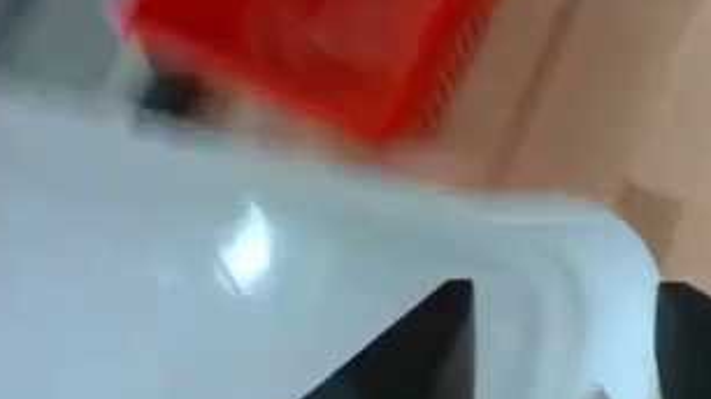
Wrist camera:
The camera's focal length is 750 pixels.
What distance separates the spot at (256,247) from the camera?
Its depth is about 0.331m.

Measure the straight-line distance from the spot at (256,247) to the spot at (205,82).
Straight line: 0.083m.

What's farther from the viewpoint: the spot at (600,349) or the spot at (679,337)?
the spot at (600,349)

Work out how far the spot at (679,337) is from the spot at (180,381).
0.273m

What is the distance between the camera and the spot at (205,82)?
It's roughly 0.359m from the lens.

